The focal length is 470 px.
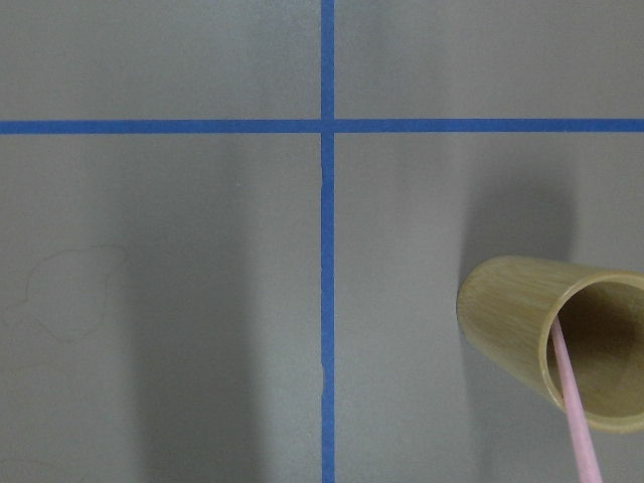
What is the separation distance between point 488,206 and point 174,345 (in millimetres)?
260

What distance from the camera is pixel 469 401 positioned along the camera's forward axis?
357 millimetres

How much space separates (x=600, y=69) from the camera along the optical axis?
35.0 cm

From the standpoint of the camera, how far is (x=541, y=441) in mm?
359

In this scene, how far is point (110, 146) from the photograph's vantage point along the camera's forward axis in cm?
34.7

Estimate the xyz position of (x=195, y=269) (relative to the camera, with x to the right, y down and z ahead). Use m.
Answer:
(-0.096, 0.022, 0.351)

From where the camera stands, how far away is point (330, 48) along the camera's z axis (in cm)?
34.7

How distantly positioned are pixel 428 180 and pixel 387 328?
0.382 feet

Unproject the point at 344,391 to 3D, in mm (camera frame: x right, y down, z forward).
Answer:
(16, 116, 356)

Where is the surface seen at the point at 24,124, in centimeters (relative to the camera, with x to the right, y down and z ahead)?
(-22.2, -8.6, 34.5)

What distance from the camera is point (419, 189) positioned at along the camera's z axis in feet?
1.153

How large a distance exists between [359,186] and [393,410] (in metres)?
0.173

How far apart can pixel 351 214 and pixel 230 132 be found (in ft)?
0.359

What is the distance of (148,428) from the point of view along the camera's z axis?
35.5 cm

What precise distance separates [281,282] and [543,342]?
0.188 metres

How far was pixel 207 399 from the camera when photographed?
0.355m

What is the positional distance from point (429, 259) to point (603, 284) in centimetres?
11.7

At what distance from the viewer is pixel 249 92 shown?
0.347 metres
